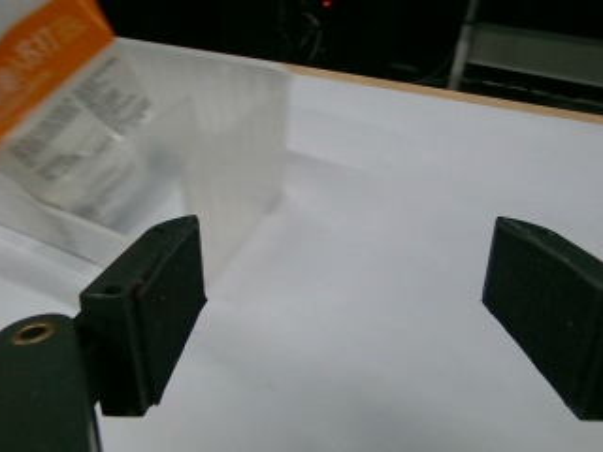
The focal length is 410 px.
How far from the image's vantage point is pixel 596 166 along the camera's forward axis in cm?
33.7

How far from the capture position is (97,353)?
0.223 feet

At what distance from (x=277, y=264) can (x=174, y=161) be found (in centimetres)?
12.3

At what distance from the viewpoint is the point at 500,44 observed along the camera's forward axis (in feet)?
4.87

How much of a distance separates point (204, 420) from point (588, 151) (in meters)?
0.37

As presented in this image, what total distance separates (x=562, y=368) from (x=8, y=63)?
0.28 metres

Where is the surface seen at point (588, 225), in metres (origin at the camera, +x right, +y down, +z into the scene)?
(0.204, -0.001, 0.286)

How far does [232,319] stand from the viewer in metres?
0.24

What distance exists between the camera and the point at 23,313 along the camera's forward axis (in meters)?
0.24

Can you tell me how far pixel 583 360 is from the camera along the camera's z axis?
0.07 m

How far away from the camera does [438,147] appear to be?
0.36m

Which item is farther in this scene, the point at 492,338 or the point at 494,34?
the point at 494,34

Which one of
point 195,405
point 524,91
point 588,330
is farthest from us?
point 524,91

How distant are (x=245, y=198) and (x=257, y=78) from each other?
9.1 centimetres

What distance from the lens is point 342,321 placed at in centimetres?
23.4

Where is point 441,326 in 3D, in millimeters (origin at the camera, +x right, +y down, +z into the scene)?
(79, 57, 229)

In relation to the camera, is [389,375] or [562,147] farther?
[562,147]
